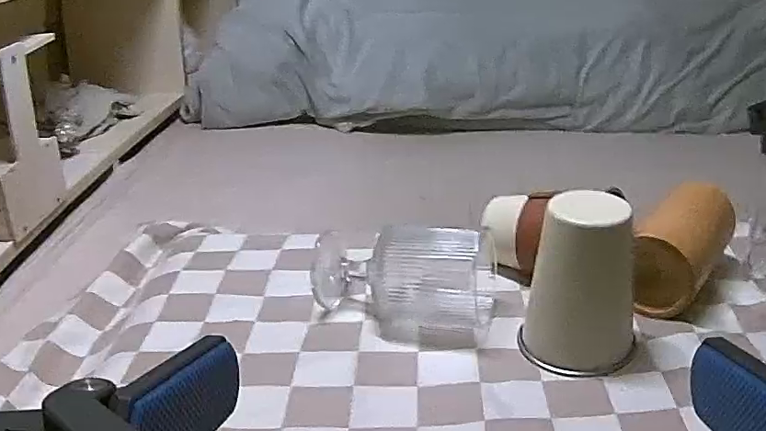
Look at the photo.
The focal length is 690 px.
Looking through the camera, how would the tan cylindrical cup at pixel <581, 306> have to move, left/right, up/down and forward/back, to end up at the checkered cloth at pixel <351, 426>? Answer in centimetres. 13.8cm to the left; 6.5cm down; 4.1cm back
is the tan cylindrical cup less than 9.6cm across Yes
